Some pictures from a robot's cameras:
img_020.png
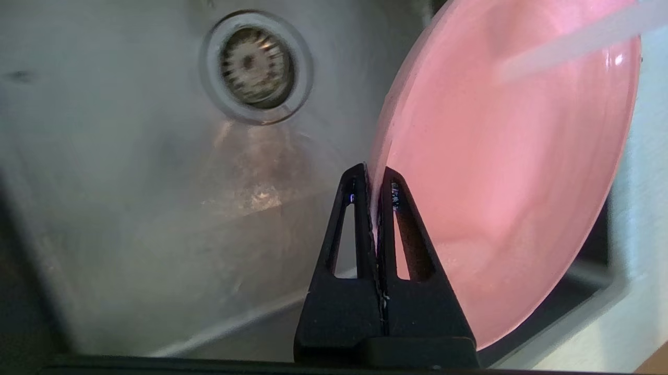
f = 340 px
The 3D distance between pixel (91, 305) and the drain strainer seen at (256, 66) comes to 288 mm.
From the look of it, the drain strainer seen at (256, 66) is 364 mm from the camera.
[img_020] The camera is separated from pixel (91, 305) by 323 mm.
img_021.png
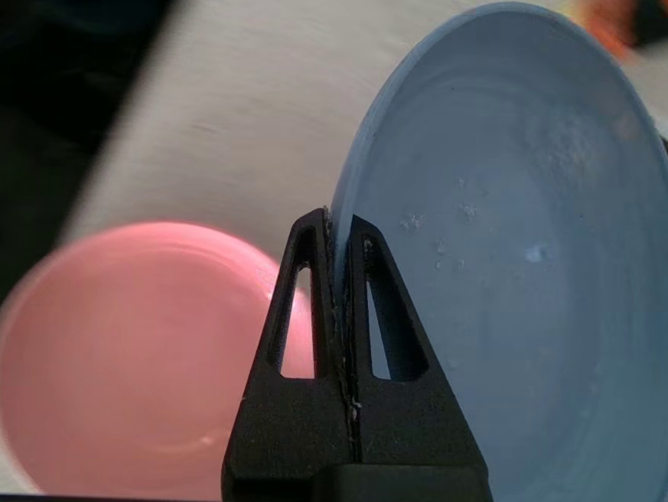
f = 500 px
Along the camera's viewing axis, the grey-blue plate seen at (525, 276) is 210 mm out.
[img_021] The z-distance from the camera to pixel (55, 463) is 288 mm.
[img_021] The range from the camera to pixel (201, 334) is 330 mm.
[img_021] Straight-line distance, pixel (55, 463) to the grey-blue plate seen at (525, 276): 285 mm.
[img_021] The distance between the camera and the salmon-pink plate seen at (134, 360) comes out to 320 mm.
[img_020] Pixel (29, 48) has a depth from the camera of 274 mm.
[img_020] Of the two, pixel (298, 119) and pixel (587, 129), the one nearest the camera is pixel (587, 129).
